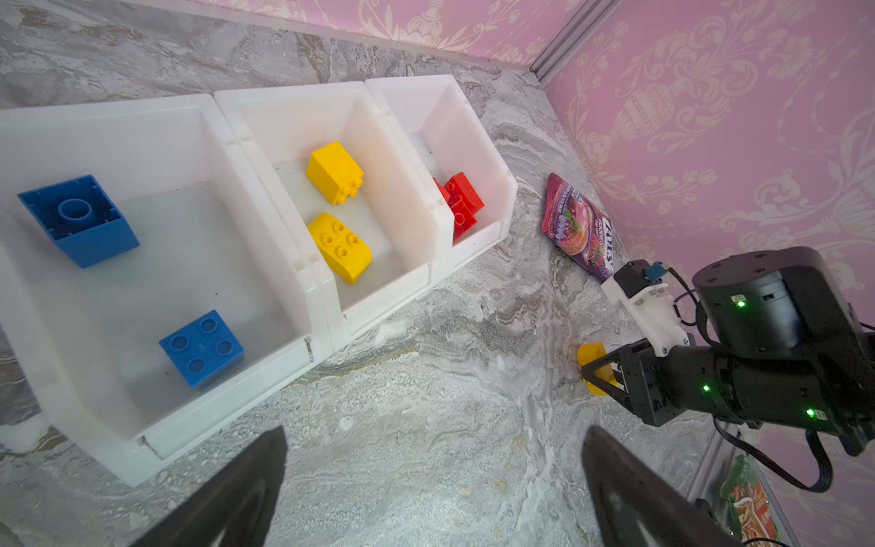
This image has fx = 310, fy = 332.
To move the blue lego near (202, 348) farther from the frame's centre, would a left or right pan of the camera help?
Right.
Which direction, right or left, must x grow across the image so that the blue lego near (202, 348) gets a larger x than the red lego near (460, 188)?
Left.
